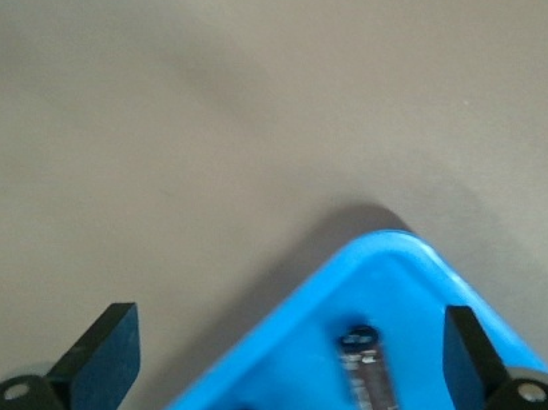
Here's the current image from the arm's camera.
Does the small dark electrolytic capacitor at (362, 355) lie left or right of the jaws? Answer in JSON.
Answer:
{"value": "right"}
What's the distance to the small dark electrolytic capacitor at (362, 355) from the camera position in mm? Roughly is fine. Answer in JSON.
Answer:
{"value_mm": 321}
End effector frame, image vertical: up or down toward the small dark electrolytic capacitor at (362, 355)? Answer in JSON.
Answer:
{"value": "down"}
